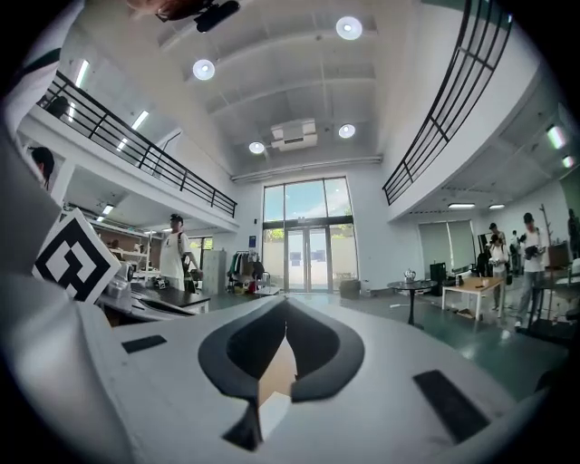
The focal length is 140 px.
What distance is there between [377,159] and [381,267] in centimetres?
366.2

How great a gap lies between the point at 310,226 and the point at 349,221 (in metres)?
1.34

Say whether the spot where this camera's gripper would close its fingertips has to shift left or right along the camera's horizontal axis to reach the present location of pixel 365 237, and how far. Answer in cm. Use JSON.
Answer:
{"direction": "right", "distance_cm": 248.5}

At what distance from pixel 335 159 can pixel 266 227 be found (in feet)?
11.78

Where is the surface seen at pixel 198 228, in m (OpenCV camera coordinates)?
(-3.734, -0.056, 5.264)

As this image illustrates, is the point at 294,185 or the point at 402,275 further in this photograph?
the point at 294,185

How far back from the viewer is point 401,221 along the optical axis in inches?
145.16

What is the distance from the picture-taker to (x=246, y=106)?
10.679ft

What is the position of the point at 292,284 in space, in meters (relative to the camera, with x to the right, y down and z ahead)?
(0.198, 1.856, 4.511)

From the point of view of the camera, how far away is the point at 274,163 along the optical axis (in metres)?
5.08

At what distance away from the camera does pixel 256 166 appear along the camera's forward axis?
5.25 metres

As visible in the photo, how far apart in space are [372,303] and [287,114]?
232.26 inches

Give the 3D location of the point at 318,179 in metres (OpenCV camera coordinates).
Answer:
(1.234, -1.939, 5.017)

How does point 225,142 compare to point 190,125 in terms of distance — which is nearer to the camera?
point 190,125

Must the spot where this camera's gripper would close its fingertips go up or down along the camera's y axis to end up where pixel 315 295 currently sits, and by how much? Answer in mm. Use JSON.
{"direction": "down", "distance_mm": 1960}

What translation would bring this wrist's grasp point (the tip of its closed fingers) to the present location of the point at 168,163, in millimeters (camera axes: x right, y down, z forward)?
(-2997, -1746, 2513)

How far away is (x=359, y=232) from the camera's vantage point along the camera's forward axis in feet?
13.19

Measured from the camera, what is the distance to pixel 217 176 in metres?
4.45

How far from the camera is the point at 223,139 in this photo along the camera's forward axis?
4277 mm

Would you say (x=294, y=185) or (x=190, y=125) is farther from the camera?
(x=294, y=185)

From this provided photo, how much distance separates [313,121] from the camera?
10.659ft

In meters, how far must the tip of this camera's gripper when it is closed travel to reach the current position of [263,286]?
4.83

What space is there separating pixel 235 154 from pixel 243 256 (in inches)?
161.19

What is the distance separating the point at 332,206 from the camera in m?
4.66

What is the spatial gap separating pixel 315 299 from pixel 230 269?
9.511 ft
